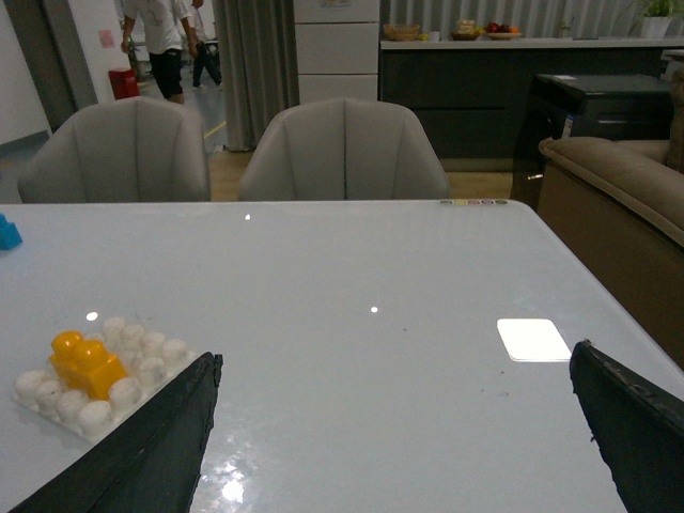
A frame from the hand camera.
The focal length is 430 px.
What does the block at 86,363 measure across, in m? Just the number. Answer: 0.071
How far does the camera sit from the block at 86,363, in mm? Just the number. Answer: 387
